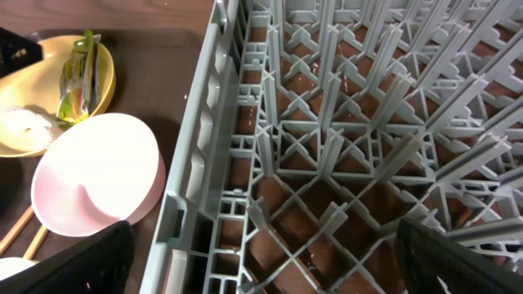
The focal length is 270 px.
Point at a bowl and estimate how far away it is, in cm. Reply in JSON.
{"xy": [96, 188], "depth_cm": 27.9}
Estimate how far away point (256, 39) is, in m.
0.352
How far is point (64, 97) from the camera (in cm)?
32.5
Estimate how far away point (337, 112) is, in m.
0.284
